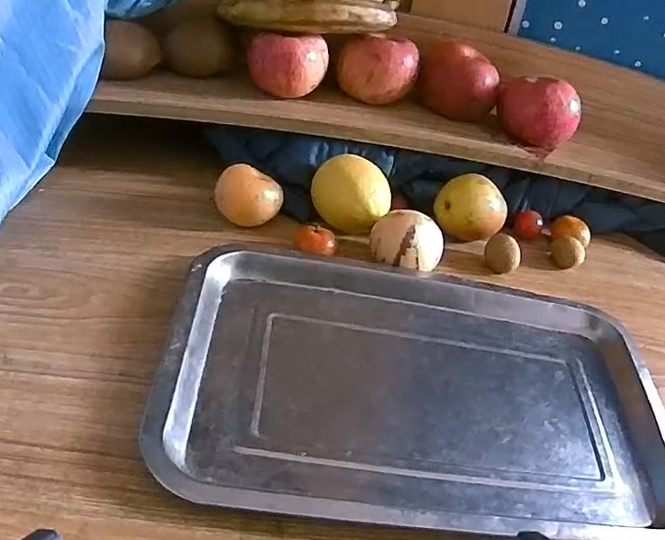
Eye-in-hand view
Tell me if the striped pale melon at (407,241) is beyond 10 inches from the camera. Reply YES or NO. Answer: YES.
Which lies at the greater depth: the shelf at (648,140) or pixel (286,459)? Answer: The shelf at (648,140).
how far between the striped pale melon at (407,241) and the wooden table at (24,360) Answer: 10.0 inches.
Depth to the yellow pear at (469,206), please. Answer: 19.8 inches.
